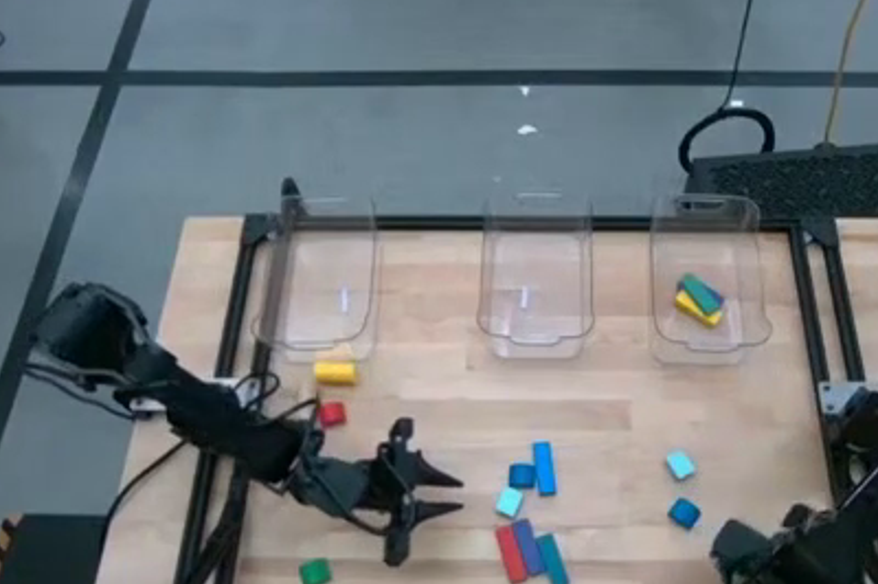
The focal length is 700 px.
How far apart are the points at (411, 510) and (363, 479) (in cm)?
7.1
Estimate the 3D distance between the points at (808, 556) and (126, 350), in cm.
73.0
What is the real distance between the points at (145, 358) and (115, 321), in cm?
5.9
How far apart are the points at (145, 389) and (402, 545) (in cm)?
33.1
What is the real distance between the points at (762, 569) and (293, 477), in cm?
51.9
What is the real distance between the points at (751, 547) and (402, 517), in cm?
41.7
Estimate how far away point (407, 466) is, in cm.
82.2
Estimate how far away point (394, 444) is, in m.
0.835
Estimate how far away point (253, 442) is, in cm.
79.0
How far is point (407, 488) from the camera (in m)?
0.816
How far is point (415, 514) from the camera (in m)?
0.858
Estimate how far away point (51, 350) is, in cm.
67.7
